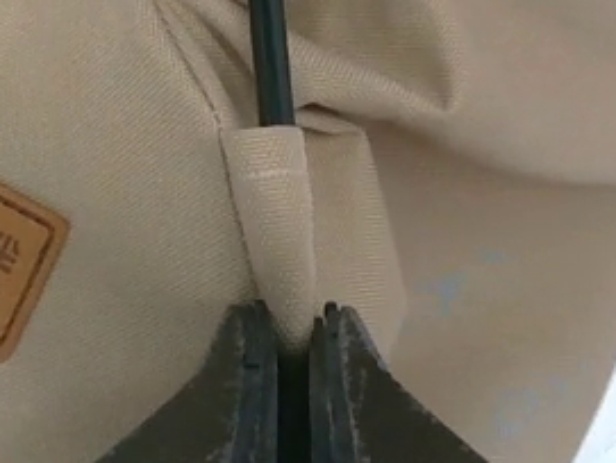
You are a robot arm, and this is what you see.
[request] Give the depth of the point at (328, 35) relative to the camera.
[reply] 16.9 cm from the camera.
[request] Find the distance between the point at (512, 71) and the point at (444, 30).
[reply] It's about 1.9 cm.
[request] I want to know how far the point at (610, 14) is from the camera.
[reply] Close to 17.8 cm.
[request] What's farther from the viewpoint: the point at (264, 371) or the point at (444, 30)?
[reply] It's the point at (444, 30).
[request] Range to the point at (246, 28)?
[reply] About 15.5 cm from the camera.
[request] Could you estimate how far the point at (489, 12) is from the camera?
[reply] About 16.8 cm.
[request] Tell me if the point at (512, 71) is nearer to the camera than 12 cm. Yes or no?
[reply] No.
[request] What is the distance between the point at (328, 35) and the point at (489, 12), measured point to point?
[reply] Just about 3.1 cm.
